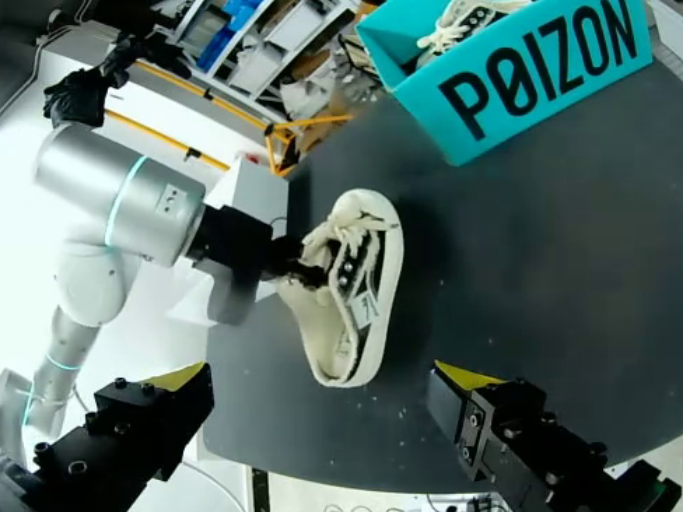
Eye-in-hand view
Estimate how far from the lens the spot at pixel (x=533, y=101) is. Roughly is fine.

Approximately 10 inches.

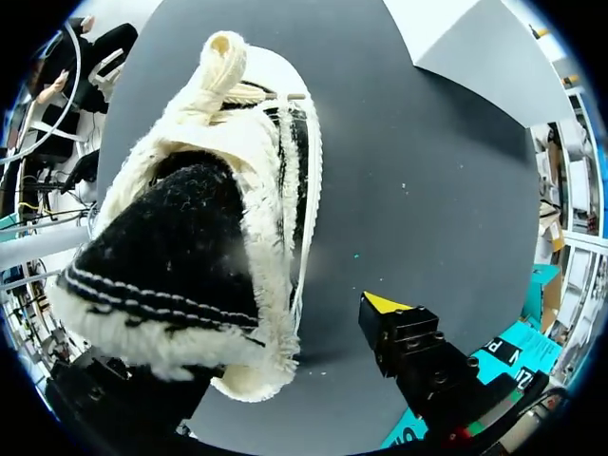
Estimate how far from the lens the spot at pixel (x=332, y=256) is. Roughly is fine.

Approximately 6 inches.

